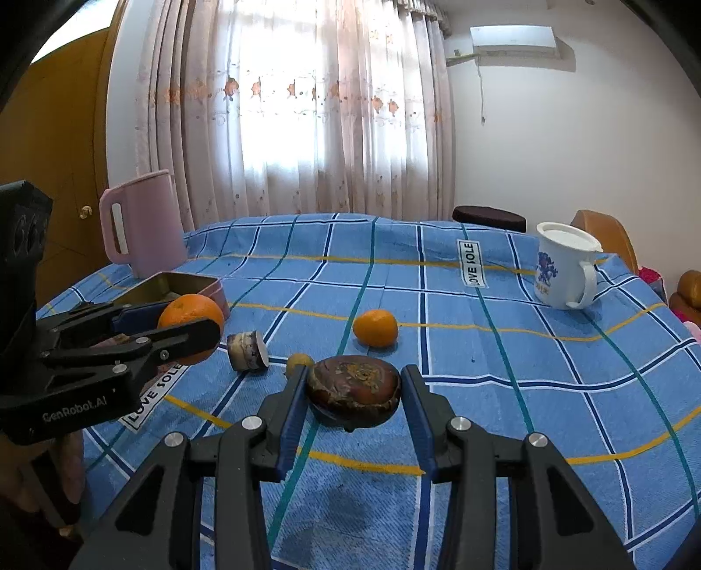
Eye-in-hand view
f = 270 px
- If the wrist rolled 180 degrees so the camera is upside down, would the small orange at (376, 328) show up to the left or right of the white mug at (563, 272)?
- Right.
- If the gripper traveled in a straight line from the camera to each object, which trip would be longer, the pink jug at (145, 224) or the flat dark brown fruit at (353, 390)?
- The pink jug.
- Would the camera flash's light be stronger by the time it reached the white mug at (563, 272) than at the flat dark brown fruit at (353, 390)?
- No.
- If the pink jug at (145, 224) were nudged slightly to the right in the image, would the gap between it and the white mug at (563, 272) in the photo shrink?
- Yes.
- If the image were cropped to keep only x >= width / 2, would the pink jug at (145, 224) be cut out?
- Yes.
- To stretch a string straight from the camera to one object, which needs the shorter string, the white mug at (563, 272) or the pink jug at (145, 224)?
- The white mug.
